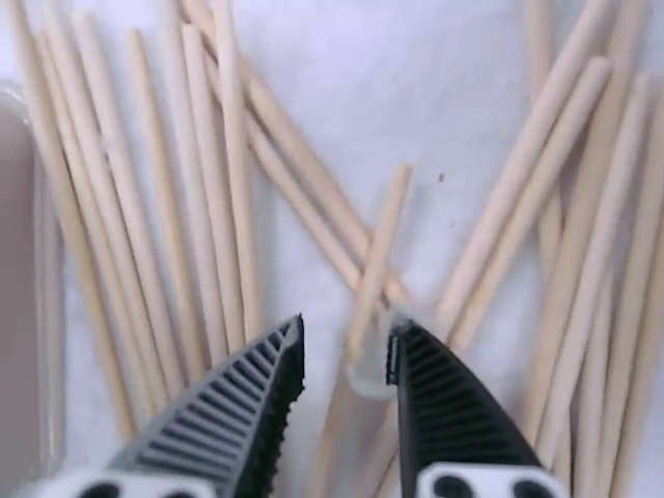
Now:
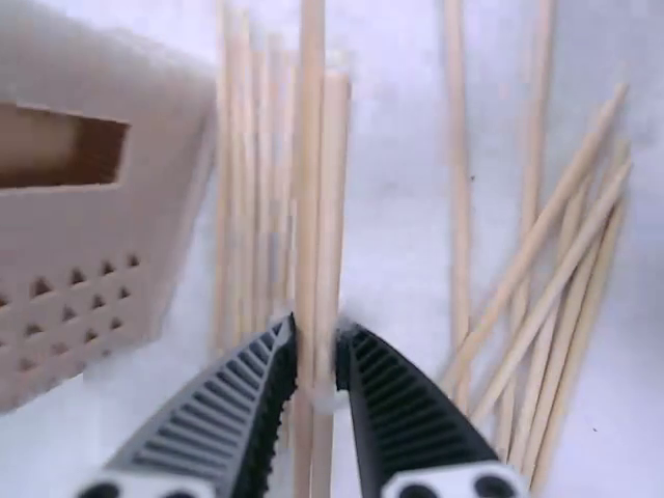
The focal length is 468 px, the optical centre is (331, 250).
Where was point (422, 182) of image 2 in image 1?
[367, 197]
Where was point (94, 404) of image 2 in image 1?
out of view
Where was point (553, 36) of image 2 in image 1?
out of view
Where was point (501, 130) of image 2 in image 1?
[471, 96]
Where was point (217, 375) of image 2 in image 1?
on the gripper
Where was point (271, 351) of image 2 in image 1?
on the gripper
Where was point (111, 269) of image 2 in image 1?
out of view
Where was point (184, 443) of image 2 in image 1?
on the gripper
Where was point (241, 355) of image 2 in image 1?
on the gripper
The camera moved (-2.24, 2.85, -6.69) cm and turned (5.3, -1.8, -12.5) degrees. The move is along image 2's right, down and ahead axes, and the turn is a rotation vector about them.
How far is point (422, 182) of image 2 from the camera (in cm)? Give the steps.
In image 1: (367, 197)
Lens distortion: small
Without the rotation = (367, 197) rotated by (-5.3, 1.8, 12.5) degrees = (387, 251)
Parallax in y = 251 - 182 = 69 px
Pixels from centre = 251 - 250 = 1 px
Depth = (focal length · move down - pixels from centre · move ahead) / parallax = (468 · 2.85 - 1 · (-6.69)) / 69 = (1333.8 - (-6.69)) / 69 = 1340.49 / 69 = 19.4 cm
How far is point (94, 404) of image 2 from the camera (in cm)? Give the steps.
In image 1: out of view, so can't triangulate
Estimated depth ≈ 26.2 cm
